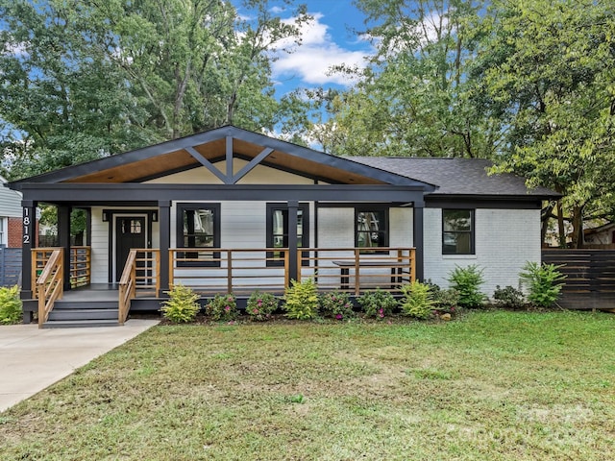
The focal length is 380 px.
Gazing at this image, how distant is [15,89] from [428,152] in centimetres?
1718

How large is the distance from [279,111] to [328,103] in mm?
6887

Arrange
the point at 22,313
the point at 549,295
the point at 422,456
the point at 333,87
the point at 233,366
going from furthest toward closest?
the point at 333,87 > the point at 549,295 > the point at 22,313 > the point at 233,366 > the point at 422,456

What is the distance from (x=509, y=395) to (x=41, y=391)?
489cm

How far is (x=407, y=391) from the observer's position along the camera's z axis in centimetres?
402

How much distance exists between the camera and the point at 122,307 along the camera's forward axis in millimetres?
7320

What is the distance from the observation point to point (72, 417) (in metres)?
3.40

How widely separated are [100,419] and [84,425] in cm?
14

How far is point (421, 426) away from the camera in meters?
3.23

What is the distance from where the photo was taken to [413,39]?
19.9 metres

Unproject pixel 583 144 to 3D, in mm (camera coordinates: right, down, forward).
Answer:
(6230, -1939, 8562)

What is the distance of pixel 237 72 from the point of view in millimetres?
19109

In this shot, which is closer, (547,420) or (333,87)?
(547,420)

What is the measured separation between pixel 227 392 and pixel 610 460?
10.8ft

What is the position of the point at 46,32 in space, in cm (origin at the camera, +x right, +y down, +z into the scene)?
(-1066, -811, 1552)

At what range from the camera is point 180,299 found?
743 cm

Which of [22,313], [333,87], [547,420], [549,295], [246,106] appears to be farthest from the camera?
[333,87]

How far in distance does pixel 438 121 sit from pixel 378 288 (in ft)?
29.8

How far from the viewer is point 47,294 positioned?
746cm

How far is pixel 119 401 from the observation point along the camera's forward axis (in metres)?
3.73

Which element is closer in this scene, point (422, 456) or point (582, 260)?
point (422, 456)

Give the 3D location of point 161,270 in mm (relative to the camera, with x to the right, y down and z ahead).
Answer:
(-2989, 819, 7797)

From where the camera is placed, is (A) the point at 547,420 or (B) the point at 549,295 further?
(B) the point at 549,295
